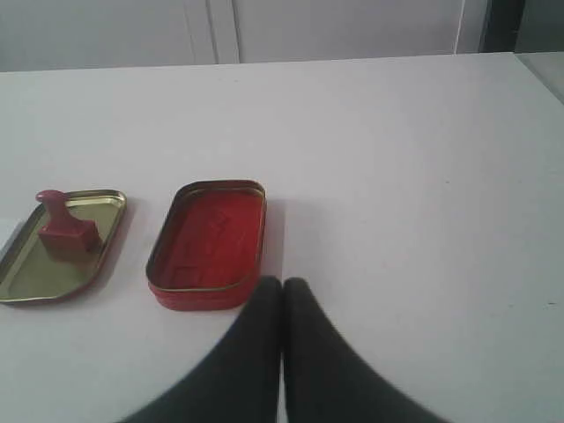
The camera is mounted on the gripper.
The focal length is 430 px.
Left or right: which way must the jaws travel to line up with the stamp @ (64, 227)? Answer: left
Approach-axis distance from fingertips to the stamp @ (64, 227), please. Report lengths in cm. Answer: 24.9 centimeters
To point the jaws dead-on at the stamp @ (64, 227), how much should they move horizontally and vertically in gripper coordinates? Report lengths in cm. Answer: left by 18.6 centimeters, then down by 9.2 centimeters
